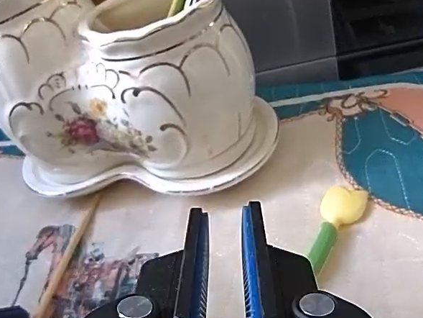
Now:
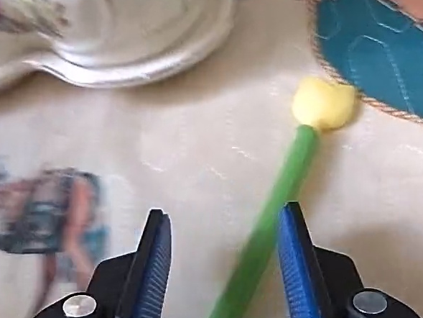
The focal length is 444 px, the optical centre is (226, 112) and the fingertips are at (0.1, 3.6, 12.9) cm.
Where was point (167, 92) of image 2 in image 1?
[227, 198]
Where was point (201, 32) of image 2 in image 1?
[253, 153]
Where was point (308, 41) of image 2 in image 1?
[334, 156]
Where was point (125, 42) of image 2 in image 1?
[196, 162]
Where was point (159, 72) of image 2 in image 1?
[221, 184]
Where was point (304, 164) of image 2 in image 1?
[325, 251]
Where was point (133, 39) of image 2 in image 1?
[202, 160]
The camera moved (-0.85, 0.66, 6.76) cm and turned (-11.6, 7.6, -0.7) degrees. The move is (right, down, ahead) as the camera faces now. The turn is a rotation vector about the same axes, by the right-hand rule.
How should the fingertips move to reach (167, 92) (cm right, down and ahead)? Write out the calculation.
Same point in image 1: (227, 198)
Lens distortion: too large to triangulate
Depth ≈ 20.0 cm
Right of the camera = (x − centre x) × depth / focal length = (167 − 226) × 20.0 / 444 = -2.7 cm
Down from the camera = (y − centre y) × depth / focal length = (92 − 112) × 20.0 / 444 = -0.9 cm
Offset = (right, down, depth) − fingertips = (-2.7, -0.9, 20.0) − (0.1, 3.6, 12.9) = (-2.8, -4.5, 7.1) cm
Between the fingers? no
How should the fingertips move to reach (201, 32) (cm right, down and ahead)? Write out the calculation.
Same point in image 1: (253, 153)
Lens distortion: small
Without the rotation = (253, 153) rotated by (11.6, -7.6, 0.7) degrees = (194, 63)
Shift in y = 63 − 32 = 31 px
Pixels from centre = 63 − 112 = -49 px
Depth = (focal length × move down − pixels from centre × move ahead) / shift = (444 × 0.66 − (-49) × 6.76) / 31 = (293.04 − (-331.24)) / 31 = 624.28 / 31 = 20.1 cm
Right of the camera = (x − centre x) × depth / focal length = (201 − 226) × 20.1 / 444 = -1.1 cm
Down from the camera = (y − centre y) × depth / focal length = (32 − 112) × 20.1 / 444 = -3.6 cm
Offset = (right, down, depth) − fingertips = (-1.1, -3.6, 20.1) − (0.1, 3.6, 12.9) = (-1.2, -7.2, 7.2) cm
Between the fingers? no
